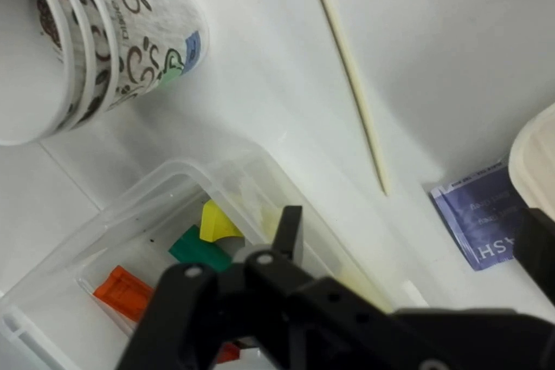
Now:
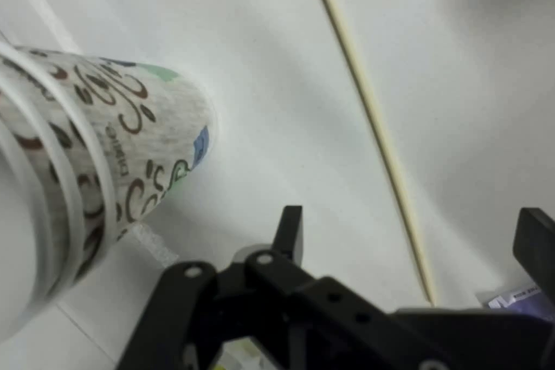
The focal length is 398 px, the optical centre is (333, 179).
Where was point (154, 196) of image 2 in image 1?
[151, 69]
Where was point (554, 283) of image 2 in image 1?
on the gripper
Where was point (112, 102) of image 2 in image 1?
out of view
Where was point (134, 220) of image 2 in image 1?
[134, 80]
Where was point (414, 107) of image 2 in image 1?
[368, 18]
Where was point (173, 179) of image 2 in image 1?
[168, 64]
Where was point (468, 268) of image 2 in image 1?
[415, 162]
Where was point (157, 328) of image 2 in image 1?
on the gripper
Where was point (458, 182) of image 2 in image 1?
[405, 85]
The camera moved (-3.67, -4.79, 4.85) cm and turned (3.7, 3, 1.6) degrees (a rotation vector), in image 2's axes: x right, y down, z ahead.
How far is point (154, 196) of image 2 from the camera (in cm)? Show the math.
In image 1: (151, 69)
Lens distortion: small
Without the rotation = (151, 69) rotated by (-3.7, -3, -1.6) degrees = (126, 99)
Disparity in y = 99 - 196 = -97 px
Pixels from centre = 99 - 179 = -80 px
Depth = (focal length * move down - pixels from centre * move ahead) / disparity = (398 * (-4.79) - (-80) * 4.85) / (-97) = (-1906.42 - (-388)) / (-97) = -1518.42 / (-97) = 15.7 cm
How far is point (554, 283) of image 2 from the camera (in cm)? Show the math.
In image 1: it moves with the camera, so can't triangulate
Estimated depth: about 13.3 cm
